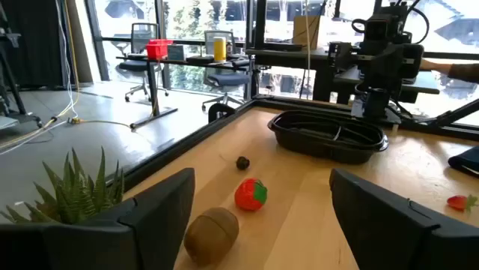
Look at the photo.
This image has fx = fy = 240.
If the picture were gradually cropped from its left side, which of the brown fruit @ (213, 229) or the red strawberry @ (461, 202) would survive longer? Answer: the red strawberry
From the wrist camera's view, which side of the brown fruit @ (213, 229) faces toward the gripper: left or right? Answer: right
